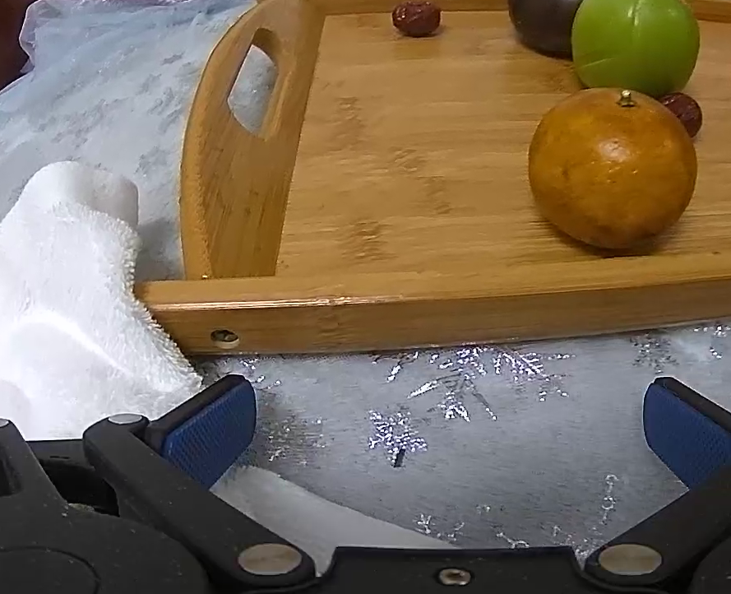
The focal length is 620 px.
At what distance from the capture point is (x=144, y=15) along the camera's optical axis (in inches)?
15.25

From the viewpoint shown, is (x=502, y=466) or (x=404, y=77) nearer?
(x=502, y=466)

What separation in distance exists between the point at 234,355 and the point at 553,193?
105mm

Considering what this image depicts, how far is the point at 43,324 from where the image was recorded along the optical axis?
0.544 feet

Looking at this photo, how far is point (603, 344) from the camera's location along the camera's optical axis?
174 millimetres

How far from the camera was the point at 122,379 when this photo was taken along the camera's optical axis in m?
0.149

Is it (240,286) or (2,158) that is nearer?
(240,286)

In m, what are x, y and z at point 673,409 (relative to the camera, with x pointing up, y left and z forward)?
(-0.025, -0.064, 0.117)

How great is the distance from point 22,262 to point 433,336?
129 millimetres

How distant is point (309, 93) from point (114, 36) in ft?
0.653

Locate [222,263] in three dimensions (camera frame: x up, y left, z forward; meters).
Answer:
(0.009, 0.042, 0.175)

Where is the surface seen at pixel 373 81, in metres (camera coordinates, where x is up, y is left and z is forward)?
(0.101, -0.002, 0.277)

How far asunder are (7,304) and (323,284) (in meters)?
0.107

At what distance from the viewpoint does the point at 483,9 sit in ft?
1.092

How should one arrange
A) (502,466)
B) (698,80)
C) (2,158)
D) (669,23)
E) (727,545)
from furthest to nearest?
(2,158) > (698,80) > (669,23) > (502,466) > (727,545)

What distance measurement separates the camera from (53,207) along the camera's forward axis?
16.7cm

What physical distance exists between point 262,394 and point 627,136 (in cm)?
12.7

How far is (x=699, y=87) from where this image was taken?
261 millimetres

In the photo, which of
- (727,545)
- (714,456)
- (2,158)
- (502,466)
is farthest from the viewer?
(2,158)

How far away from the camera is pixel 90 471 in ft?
0.299

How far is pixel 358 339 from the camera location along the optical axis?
169 mm

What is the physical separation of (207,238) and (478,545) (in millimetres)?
112

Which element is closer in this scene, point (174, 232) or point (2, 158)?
point (174, 232)
